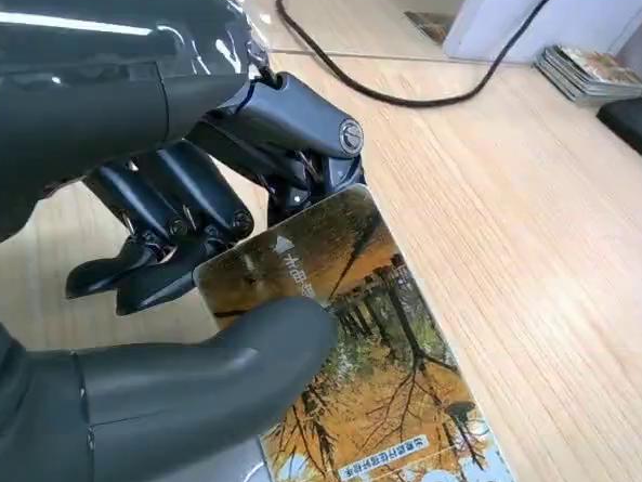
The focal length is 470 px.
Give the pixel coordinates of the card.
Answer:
(374, 386)

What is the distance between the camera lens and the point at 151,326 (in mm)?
168

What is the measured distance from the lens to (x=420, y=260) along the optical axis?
217 mm

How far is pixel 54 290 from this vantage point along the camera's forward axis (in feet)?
0.545

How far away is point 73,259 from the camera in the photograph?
0.177 m
